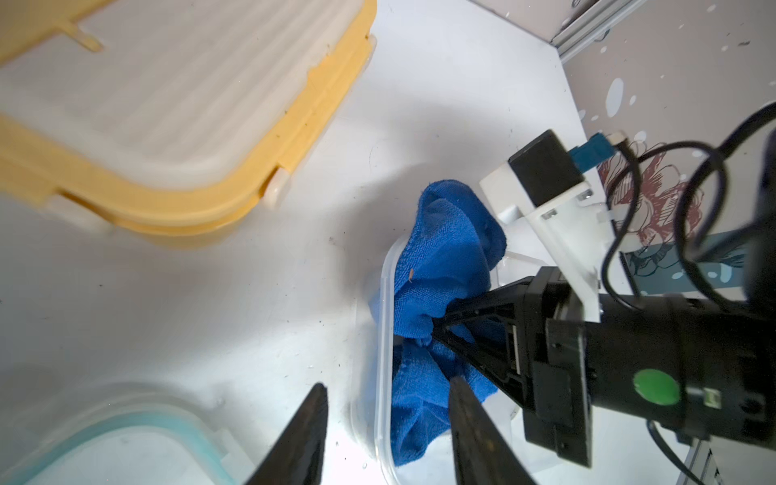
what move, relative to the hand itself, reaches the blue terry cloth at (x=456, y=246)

The arm brings its fingertips to the blue terry cloth at (x=456, y=246) by translating the gripper 44 mm right, 7 mm up and 85 mm forward.

